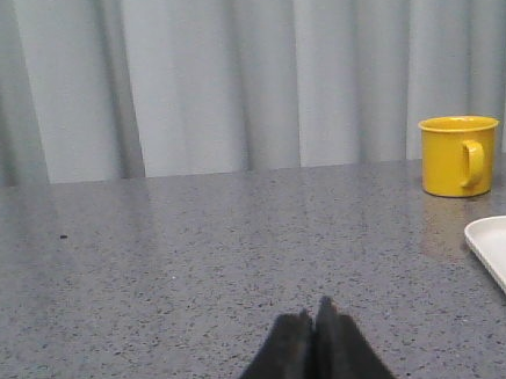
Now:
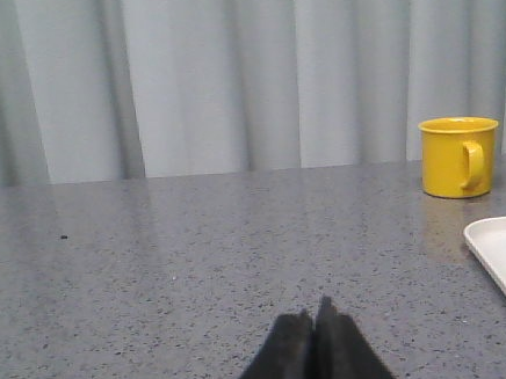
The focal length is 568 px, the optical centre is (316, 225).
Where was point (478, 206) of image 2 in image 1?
[479, 205]
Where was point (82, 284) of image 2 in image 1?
[82, 284]
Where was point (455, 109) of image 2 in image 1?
[455, 108]
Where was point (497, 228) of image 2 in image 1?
[498, 227]
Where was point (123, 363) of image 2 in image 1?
[122, 363]
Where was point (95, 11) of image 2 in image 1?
[94, 10]
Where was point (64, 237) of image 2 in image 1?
[63, 236]
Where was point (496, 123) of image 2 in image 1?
[496, 122]
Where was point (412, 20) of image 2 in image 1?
[412, 19]
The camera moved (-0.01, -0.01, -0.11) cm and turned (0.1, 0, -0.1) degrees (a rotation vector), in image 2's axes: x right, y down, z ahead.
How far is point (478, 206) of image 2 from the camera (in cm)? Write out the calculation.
Same point in image 1: (479, 205)
Lens distortion: small
Without the rotation = (479, 205) rotated by (-0.1, 0, 0.1) degrees = (479, 206)
Parallax in x = 479 - 478 = 1 px, too small to triangulate
Depth by eye ≈ 53.2 cm
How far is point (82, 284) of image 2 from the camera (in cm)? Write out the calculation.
Same point in image 1: (82, 284)
Lens distortion: small
Without the rotation = (82, 284) rotated by (-0.1, 0, 0.1) degrees = (82, 285)
Parallax in y = 285 - 284 = 1 px, too small to triangulate
Depth by eye ≈ 42.1 cm
